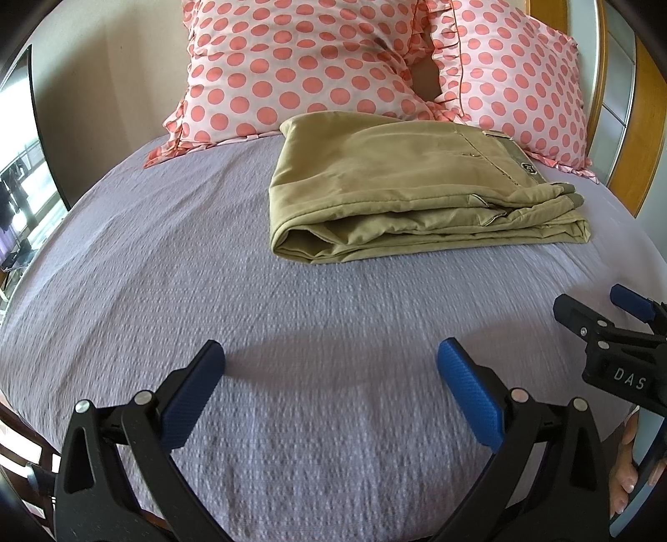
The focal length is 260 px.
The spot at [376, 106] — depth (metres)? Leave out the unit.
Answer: 0.314
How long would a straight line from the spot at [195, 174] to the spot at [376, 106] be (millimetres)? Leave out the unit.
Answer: 263
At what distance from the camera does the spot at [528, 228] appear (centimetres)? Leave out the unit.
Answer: 16.5
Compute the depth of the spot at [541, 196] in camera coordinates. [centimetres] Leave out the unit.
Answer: 16.4
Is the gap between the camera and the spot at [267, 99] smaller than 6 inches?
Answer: No.
